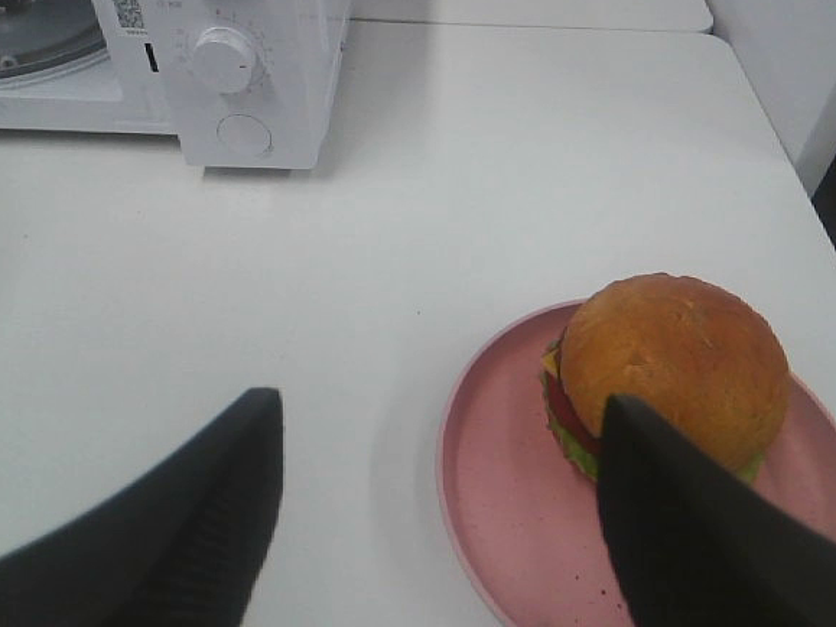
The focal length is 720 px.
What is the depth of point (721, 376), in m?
0.286
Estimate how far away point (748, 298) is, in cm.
44.6
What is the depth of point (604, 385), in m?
0.302
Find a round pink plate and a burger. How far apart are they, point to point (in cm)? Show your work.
Round pink plate: at (520, 467), depth: about 35.3 cm
Burger: at (666, 367), depth: about 29.1 cm
Gap across the image: about 7.8 cm
Depth gap = 35.3 - 29.1 = 6.2 cm
Straight-line distance = sqrt(gap across the image^2 + depth gap^2) = sqrt(7.8^2 + 6.2^2) = 10.0 cm
